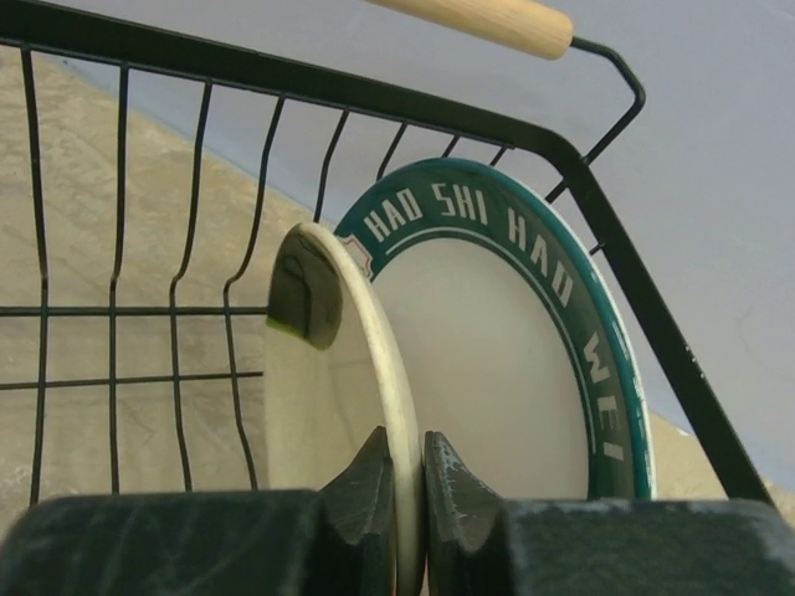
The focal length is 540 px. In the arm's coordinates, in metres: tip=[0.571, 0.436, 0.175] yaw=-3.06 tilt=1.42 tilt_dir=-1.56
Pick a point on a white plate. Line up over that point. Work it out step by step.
White plate: at (336, 379)
Where the gripper would land: (283, 557)
Gap right in the image: about -0.016 m, ignoring height (the point only appears right of the landing spot because of the viewpoint)
Gap up in the image: about 0.027 m
Image right, in the arm's axes = (cos(yaw), sin(yaw)) = (cos(-3.06), sin(-3.06)) = (-0.997, -0.082)
Image up, in the arm's axes = (-sin(yaw), cos(yaw)) = (0.082, -0.997)
Move = gap right * image right + gap up * image up = -0.016 * (-0.997, -0.082) + 0.027 * (0.082, -0.997) = (0.018, -0.026) m
New position = tip + move = (0.571, 0.436) + (0.018, -0.026) = (0.589, 0.410) m
Distance to move = sqrt(0.018^2 + (-0.026)^2) = 0.032 m
Lined up before the move (within 0.02 m)? 0.032 >= 0.02, so no
